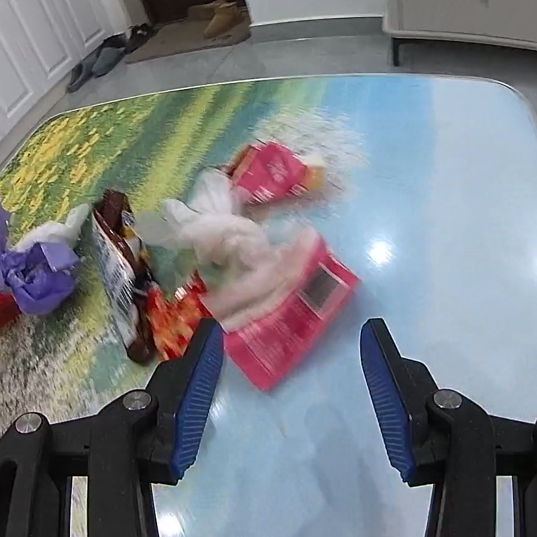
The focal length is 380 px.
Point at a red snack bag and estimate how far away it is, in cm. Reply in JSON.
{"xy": [268, 172], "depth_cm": 22.1}
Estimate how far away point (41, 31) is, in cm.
147.4
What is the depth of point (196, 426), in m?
0.081
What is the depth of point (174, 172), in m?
0.281
